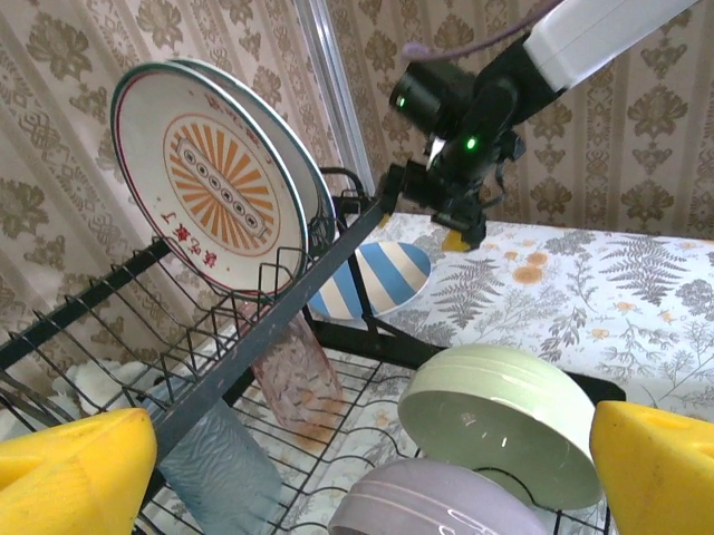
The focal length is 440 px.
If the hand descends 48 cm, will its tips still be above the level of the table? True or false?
false
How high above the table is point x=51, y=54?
It's 42.2 cm up.
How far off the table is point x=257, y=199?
It's 28.3 cm up.
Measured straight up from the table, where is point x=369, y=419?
It's 0.0 cm up.
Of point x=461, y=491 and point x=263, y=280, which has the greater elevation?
It's point x=263, y=280.
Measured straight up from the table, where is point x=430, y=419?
Its height is 8.0 cm.
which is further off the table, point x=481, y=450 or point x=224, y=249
Point x=224, y=249 is higher.
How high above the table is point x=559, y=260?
Its height is 0.0 cm.
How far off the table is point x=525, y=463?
It's 5.1 cm up.
